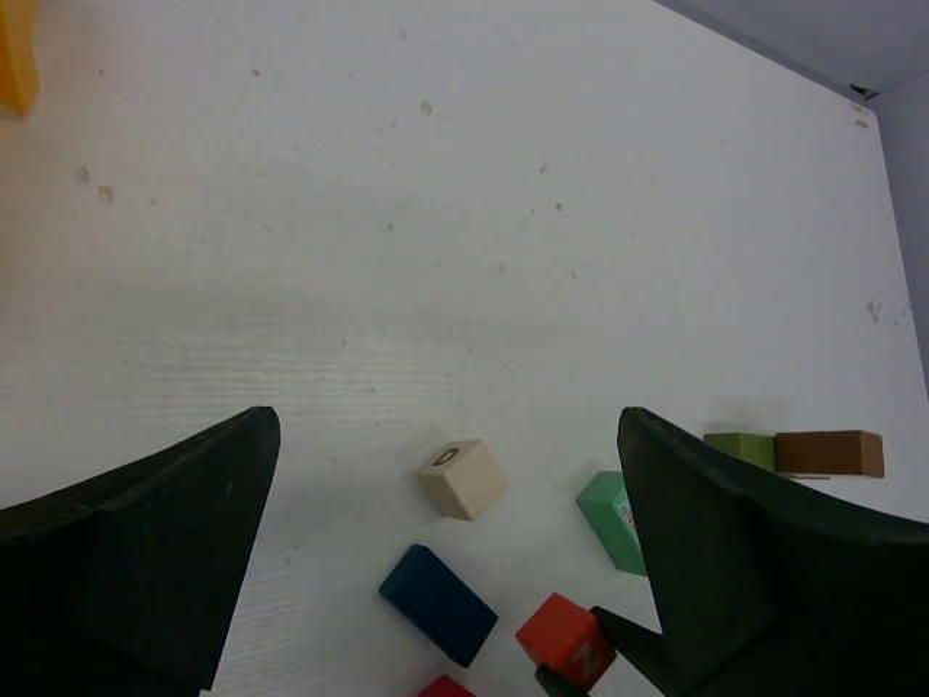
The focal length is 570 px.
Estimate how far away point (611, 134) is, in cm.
42.6
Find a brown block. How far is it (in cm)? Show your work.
Pixel: (831, 453)
Edge pixels: (829, 431), (829, 475)
Apparent size = 475 − 431 = 44 px
Real size ≈ 3.0 cm
Distance from the camera = focal length × real size / apparent size = 570 × 3.0 / 44 = 38.9 cm
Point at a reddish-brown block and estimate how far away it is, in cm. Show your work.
Pixel: (559, 638)
Edge pixels: (549, 665), (593, 615)
Apparent size = √((593 − 549)² + (665 − 615)²) = 67 px
Real size ≈ 3.1 cm
Distance from the camera = focal length × real size / apparent size = 570 × 3.1 / 67 = 26.4 cm
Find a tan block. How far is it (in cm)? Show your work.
Pixel: (462, 479)
Edge pixels: (442, 448), (484, 510)
Apparent size = √((484 − 442)² + (510 − 448)²) = 75 px
Real size ≈ 4.0 cm
Distance from the camera = focal length × real size / apparent size = 570 × 4.0 / 75 = 30.4 cm
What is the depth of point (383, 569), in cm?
28.4
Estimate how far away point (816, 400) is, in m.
0.528
